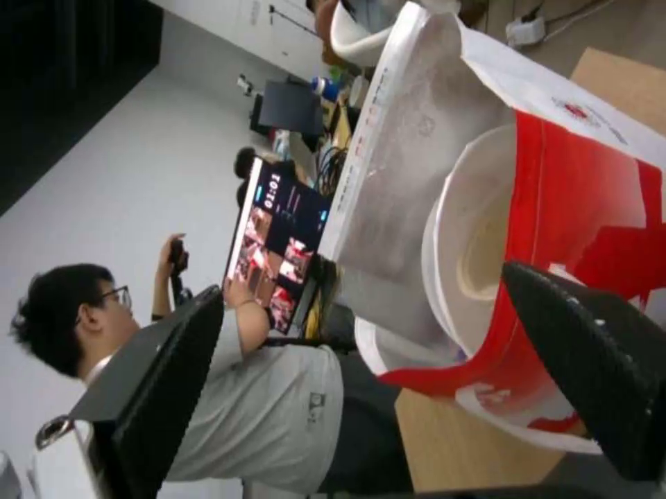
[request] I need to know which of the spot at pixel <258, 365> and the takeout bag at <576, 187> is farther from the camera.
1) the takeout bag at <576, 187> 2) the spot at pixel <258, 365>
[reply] 2
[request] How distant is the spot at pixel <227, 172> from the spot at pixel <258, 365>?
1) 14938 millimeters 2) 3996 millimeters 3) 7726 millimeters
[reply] 2
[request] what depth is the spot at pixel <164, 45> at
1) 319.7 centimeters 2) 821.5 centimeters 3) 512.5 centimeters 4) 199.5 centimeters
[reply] 3
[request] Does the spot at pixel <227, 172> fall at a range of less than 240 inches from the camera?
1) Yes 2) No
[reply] 1
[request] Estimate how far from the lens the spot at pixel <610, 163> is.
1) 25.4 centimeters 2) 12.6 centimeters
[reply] 1
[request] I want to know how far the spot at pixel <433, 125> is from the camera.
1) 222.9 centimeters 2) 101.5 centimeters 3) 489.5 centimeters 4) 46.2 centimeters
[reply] 4
